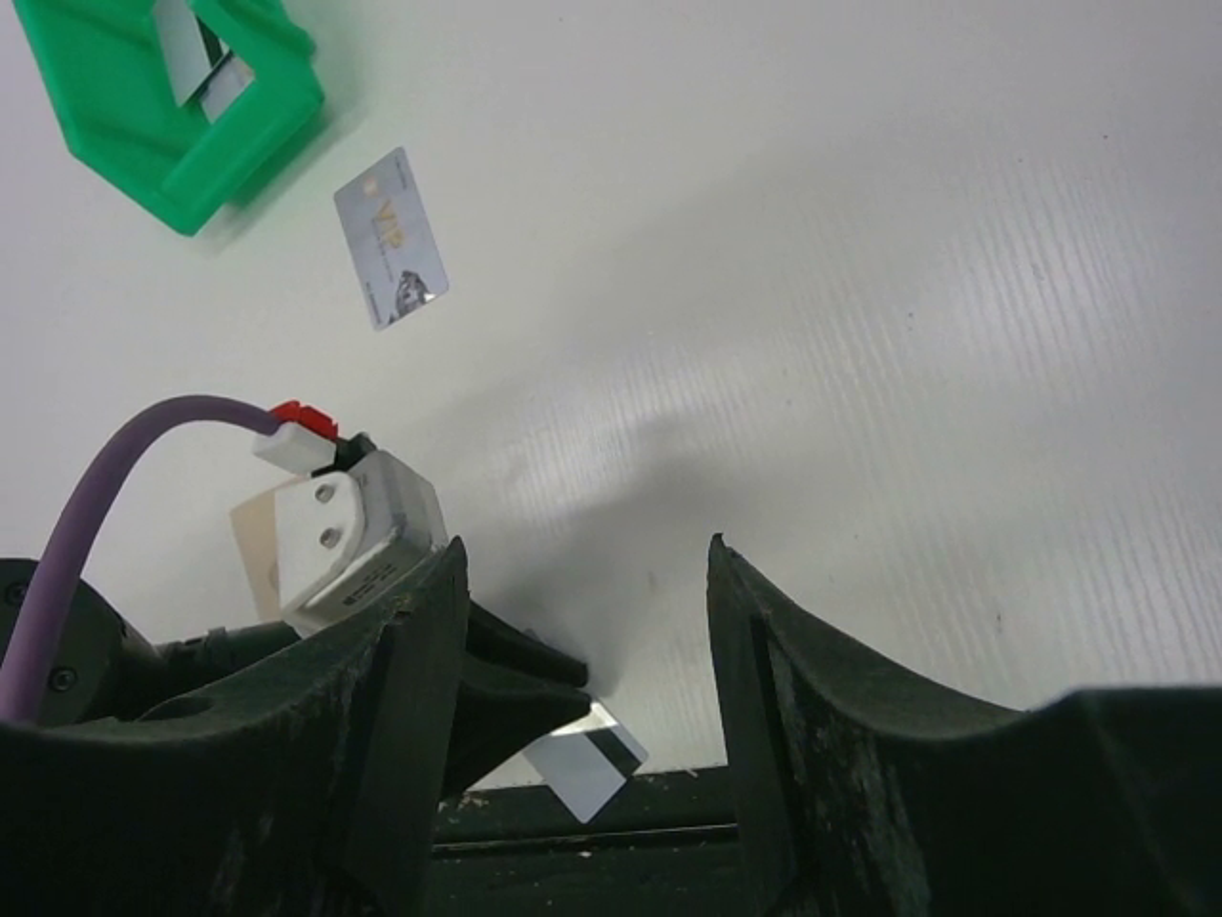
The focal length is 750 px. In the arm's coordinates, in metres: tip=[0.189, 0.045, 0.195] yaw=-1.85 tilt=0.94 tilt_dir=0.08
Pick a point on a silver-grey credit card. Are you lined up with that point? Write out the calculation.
Silver-grey credit card: at (379, 205)
Going straight down, the gripper lands at: (793, 500)
Gap right in the picture: about -0.221 m
Gap up in the picture: about 0.157 m
Picture right, in the arm's axes = (cos(yaw), sin(yaw)) = (cos(-1.85), sin(-1.85)) = (-0.276, -0.961)
Picture up, in the arm's axes = (-sin(yaw), cos(yaw)) = (0.961, -0.276)
Move = gap right * picture right + gap up * picture up = -0.221 * (-0.276, -0.961) + 0.157 * (0.961, -0.276) = (0.212, 0.169) m
New position = tip + move = (0.189, 0.045) + (0.212, 0.169) = (0.401, 0.214) m
Distance to move = sqrt(0.212^2 + 0.169^2) = 0.271 m
Lined up (within 0.02 m)? 0.271 >= 0.02, so no
